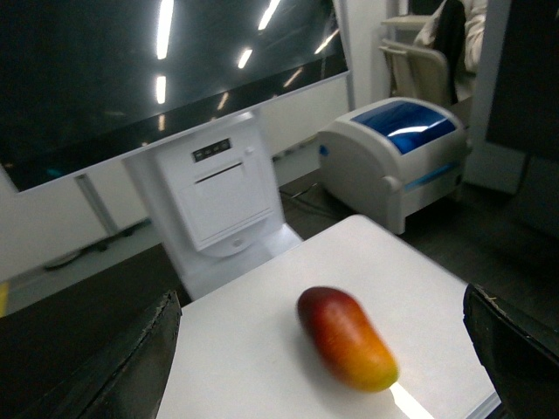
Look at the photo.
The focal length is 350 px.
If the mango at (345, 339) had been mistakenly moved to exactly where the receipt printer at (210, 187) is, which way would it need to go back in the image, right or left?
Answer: right
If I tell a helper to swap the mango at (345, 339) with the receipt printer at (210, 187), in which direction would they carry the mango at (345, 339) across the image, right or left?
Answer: left
